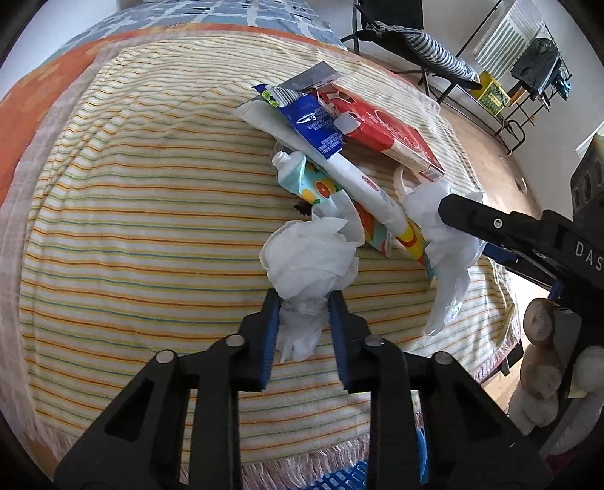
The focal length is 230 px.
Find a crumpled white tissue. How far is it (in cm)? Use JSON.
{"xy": [309, 260], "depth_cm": 10.9}
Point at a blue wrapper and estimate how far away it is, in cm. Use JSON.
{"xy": [313, 124], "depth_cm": 13.6}
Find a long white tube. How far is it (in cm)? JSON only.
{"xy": [358, 185], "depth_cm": 13.7}
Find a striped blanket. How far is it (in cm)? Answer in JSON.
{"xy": [132, 233], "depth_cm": 11.3}
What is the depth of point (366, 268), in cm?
15.7
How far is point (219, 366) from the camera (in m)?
0.062
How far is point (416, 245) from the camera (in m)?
0.142
